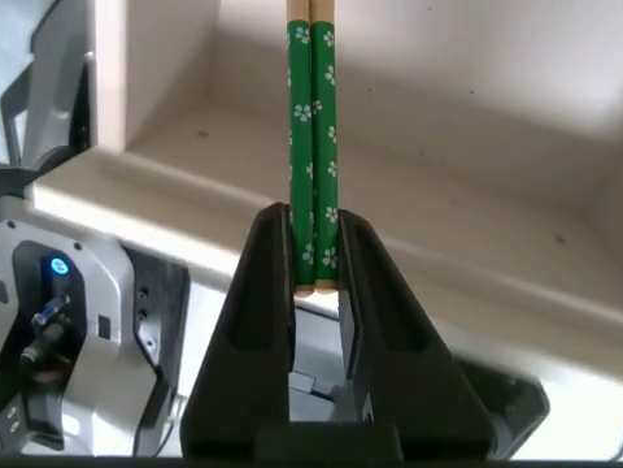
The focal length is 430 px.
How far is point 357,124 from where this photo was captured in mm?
337

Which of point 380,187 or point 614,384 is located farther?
point 380,187

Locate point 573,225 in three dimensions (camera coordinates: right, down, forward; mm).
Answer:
(186, -6, 316)

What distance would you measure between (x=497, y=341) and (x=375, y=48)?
0.687 ft

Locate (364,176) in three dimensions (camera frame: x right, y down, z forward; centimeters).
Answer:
(3.6, -4.0, 30.1)

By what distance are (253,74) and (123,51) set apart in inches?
5.52

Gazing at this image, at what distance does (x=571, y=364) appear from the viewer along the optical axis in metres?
0.212

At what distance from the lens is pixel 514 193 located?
1.126 ft

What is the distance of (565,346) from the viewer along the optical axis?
0.221 metres

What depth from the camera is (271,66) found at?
31.8 centimetres

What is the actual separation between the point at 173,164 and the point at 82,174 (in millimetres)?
50

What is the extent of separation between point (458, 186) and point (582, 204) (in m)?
0.094

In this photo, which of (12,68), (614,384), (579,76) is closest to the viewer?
(614,384)

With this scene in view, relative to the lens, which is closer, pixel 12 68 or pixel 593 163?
pixel 593 163

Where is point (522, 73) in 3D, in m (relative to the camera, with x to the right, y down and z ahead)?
(0.142, -0.109, 0.297)

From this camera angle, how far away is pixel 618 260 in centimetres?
28.4

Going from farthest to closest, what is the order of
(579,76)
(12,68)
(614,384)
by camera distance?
(12,68) > (579,76) > (614,384)

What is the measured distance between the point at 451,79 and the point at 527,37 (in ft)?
0.167

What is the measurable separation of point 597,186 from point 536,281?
0.127 metres

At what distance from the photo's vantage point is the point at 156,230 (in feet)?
0.672

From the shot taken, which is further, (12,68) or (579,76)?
(12,68)

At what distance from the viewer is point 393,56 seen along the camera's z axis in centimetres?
30.4

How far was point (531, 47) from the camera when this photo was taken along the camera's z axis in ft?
0.942
